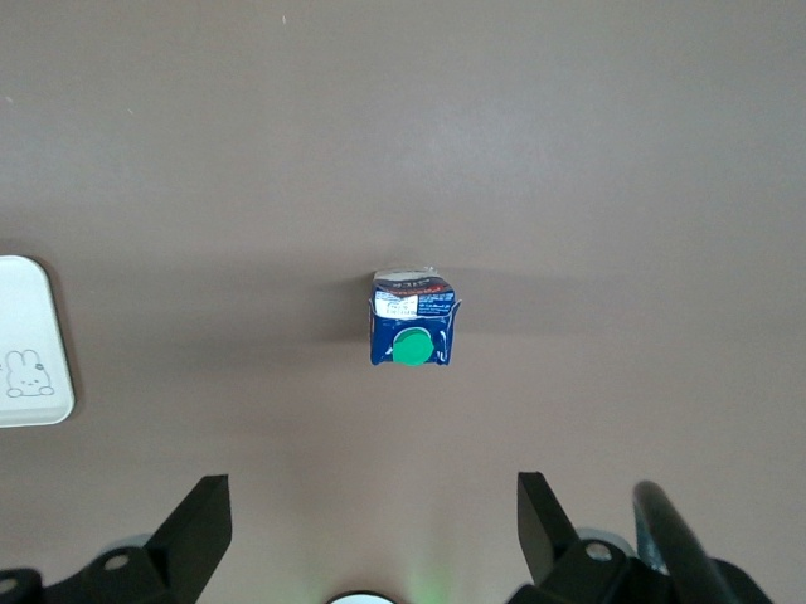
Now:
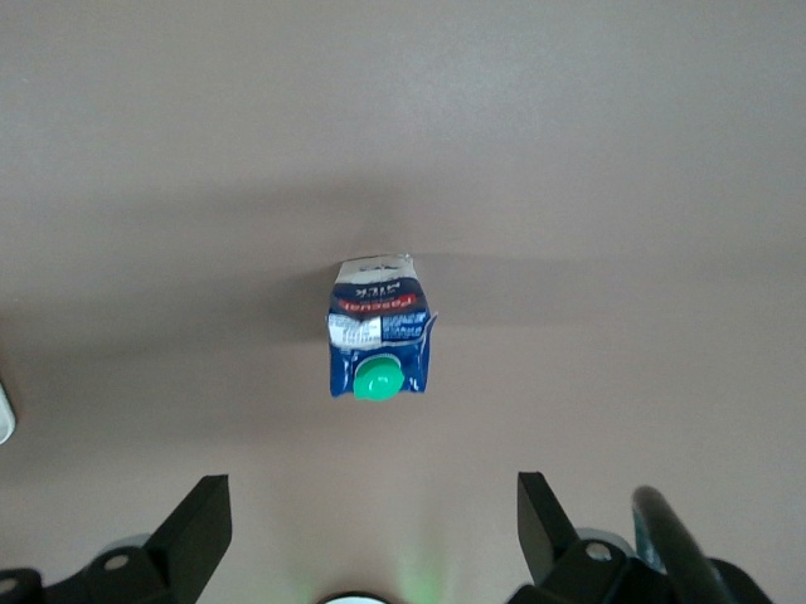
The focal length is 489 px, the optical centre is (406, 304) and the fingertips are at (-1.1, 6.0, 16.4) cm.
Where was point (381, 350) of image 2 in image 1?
[416, 323]
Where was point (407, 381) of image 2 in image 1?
[435, 353]
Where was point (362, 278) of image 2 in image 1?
[396, 277]
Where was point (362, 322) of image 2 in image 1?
[402, 298]
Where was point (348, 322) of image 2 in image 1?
[391, 297]
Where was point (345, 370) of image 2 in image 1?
[386, 339]
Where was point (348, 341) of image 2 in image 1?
[390, 312]
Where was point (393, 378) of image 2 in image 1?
[424, 347]
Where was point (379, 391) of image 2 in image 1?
[413, 358]
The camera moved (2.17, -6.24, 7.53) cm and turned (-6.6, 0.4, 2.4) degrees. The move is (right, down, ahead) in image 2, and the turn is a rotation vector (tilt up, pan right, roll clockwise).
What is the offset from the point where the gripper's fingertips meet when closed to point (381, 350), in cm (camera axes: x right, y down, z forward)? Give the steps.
In image 1: (416, 323)
Lens distortion: small
With the camera's turn undone = (416, 323) rotated by (6.6, -0.4, -2.4) degrees = (412, 266)
Shift in y = 266 - 350 = -84 px
Pixels from centre = 266 - 304 = -38 px
Depth = (focal length * move down - pixels from centre * move ahead) / shift = (489 * (-6.24) - (-38) * 7.53) / (-84) = (-3051.36 - (-286.14)) / (-84) = -2765.22 / (-84) = 32.9 cm
Right of the camera = (x - centre x) * depth / focal length = (381 - 406) * 32.9 / 489 = -1.7 cm
Down from the camera = (y - centre y) * depth / focal length = (350 - 304) * 32.9 / 489 = 3.1 cm
From the fingertips = (right, down, depth) - fingertips = (-1.7, 3.1, 32.9) - (-1.1, 6.0, 16.4) = (-0.6, -2.9, 16.5) cm
Would the fingertips close on that exact spot? no
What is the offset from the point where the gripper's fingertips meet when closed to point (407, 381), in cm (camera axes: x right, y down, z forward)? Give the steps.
In image 1: (435, 353)
Lens distortion: small
With the camera's turn undone = (435, 353) rotated by (6.6, -0.4, -2.4) degrees = (432, 295)
Shift in y = 295 - 381 = -86 px
Pixels from centre = 295 - 304 = -9 px
Depth = (focal length * move down - pixels from centre * move ahead) / shift = (489 * (-6.24) - (-9) * 7.53) / (-86) = (-3051.36 - (-67.77)) / (-86) = -2983.59 / (-86) = 34.7 cm
Right of the camera = (x - centre x) * depth / focal length = (407 - 406) * 34.7 / 489 = 0.1 cm
Down from the camera = (y - centre y) * depth / focal length = (381 - 304) * 34.7 / 489 = 5.5 cm
From the fingertips = (right, down, depth) - fingertips = (0.1, 5.5, 34.7) - (-1.1, 6.0, 16.4) = (1.2, -0.5, 18.3) cm
Would the fingertips close on that exact spot? no
